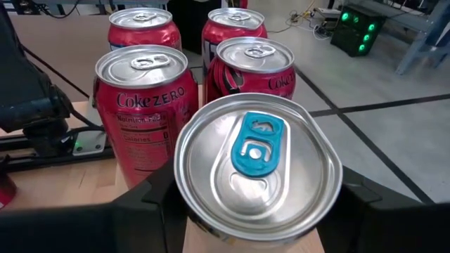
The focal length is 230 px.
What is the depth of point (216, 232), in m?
0.07
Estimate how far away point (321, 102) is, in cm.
202.0
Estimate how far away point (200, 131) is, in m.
0.09
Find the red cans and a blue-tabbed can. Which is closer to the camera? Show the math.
Red cans: at (143, 105), depth ≈ 12.9 cm
Blue-tabbed can: at (258, 165), depth ≈ 7.9 cm
Compare the depths: 7.9 < 12.9
Closer to the camera: blue-tabbed can
